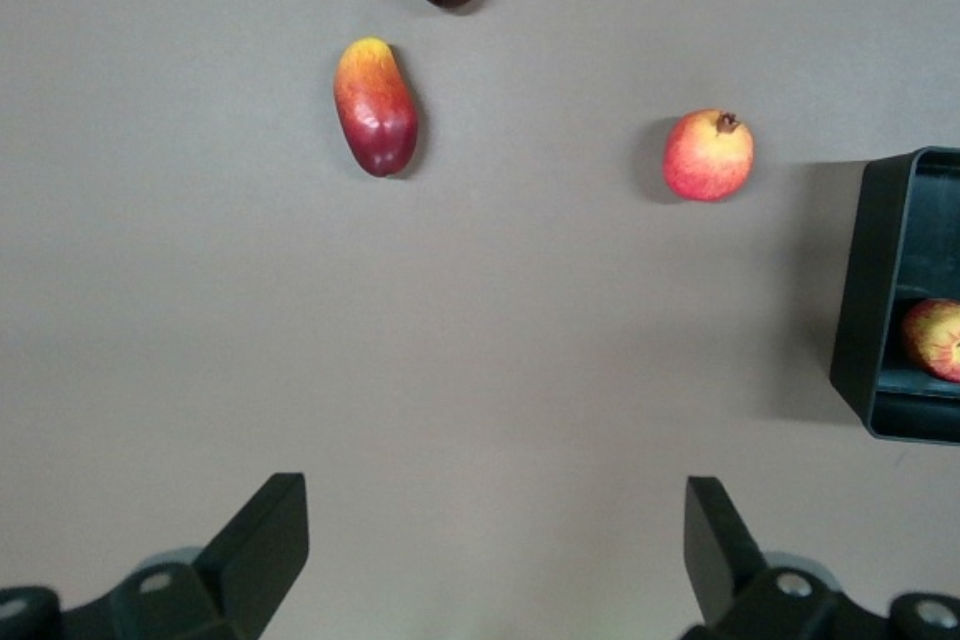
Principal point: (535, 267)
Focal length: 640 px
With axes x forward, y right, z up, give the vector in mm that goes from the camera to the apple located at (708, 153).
(532, 143, 94)
